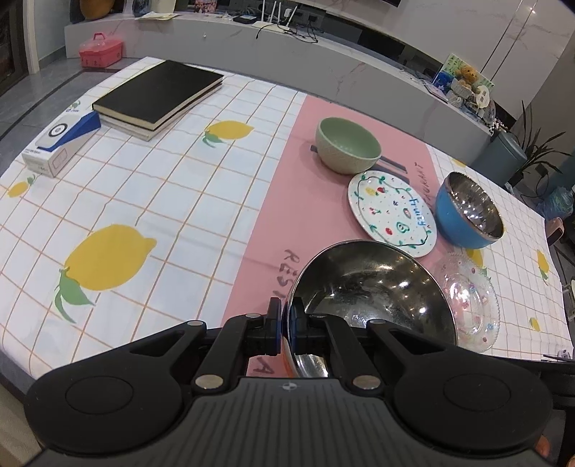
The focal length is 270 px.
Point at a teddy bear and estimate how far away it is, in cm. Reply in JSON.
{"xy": [466, 73], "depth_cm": 113.6}
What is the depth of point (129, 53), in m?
1.22
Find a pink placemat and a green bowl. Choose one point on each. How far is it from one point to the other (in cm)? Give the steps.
Pink placemat: at (306, 214), depth ≈ 31.7 cm
Green bowl: at (354, 156), depth ≈ 32.1 cm
Difference across the image ≈ 9.8 cm
Depth difference = 32.1 - 31.7 = 0.4 cm
Total distance = sqrt(difference across the image^2 + depth difference^2) = sqrt(9.8^2 + 0.4^2) = 9.8 cm
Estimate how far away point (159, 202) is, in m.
0.27
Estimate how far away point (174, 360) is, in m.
0.07
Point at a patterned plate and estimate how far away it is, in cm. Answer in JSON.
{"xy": [388, 208], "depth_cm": 35.5}
